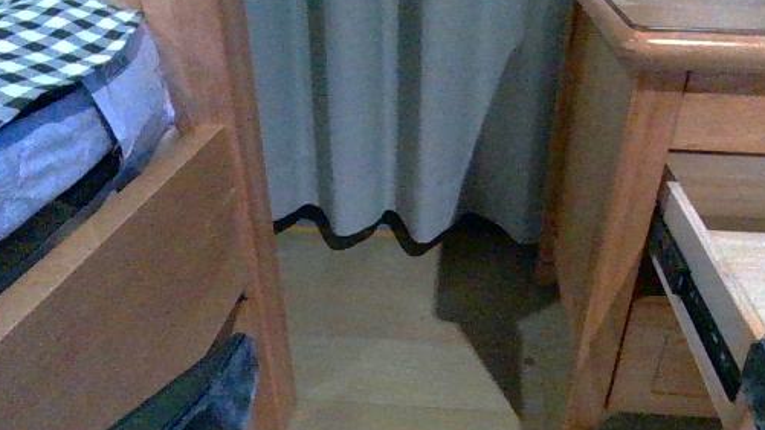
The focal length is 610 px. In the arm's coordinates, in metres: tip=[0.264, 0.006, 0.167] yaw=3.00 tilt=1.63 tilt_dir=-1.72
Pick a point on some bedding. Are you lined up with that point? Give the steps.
Bedding: at (32, 43)
Spot straight below the gripper: below the image
Gap right in the image ≈ -0.255 m
Gap up in the image ≈ 0.299 m
Image right, in the arm's axes = (cos(yaw), sin(yaw)) = (cos(3.00), sin(3.00)) = (-0.990, 0.141)
Image up, in the arm's axes = (-sin(yaw), cos(yaw)) = (-0.141, -0.990)
Move = gap right × image right + gap up × image up = -0.255 × (-0.990, 0.141) + 0.299 × (-0.141, -0.990) = (0.210, -0.332) m
New position = tip + move = (0.264, 0.006) + (0.210, -0.332) = (0.474, -0.326) m
Distance to move = √(0.210² + (-0.332)²) = 0.393 m
Lined up (within 0.02 m)? 0.393 ≥ 0.02, so no
